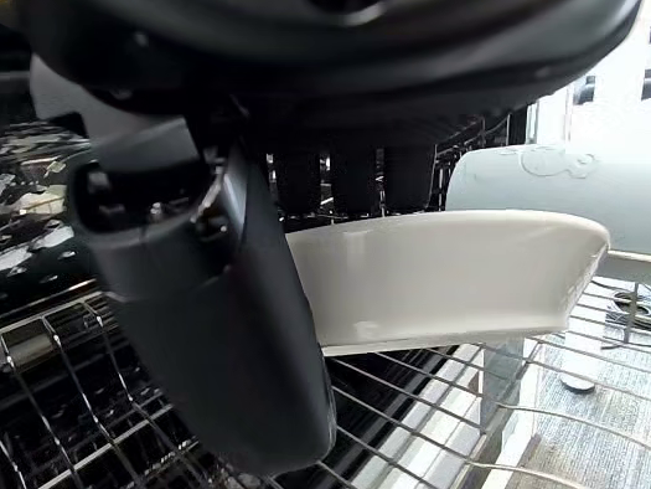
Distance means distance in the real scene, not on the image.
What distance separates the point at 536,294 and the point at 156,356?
0.330ft

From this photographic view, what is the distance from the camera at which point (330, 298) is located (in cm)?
10.0

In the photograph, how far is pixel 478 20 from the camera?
47 mm

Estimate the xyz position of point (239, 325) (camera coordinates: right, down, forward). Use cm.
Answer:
(-1.5, 1.4, 6.3)

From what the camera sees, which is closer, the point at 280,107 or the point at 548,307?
the point at 280,107

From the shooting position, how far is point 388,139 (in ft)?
0.251

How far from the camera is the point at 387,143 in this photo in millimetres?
79

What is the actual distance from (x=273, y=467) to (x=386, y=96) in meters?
0.075

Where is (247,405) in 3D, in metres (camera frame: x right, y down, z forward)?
(-0.015, 0.030, 0.069)

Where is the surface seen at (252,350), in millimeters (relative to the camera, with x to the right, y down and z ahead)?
(-13, 19, 65)

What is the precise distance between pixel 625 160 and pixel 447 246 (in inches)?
5.95

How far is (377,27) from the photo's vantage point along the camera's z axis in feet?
0.157

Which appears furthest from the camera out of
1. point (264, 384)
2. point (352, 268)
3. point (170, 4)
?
point (352, 268)

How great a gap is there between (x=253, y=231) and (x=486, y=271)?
70 millimetres

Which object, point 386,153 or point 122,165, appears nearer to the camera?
point 122,165

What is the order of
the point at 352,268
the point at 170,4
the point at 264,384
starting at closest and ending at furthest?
the point at 170,4
the point at 264,384
the point at 352,268

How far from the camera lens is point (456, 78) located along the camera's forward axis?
5.4cm

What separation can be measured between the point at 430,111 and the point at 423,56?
12 mm

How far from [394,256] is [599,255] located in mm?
64

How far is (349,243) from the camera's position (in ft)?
0.315

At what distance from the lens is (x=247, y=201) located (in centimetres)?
6.1

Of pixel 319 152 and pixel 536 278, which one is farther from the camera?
pixel 536 278

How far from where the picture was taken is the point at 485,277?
104 millimetres
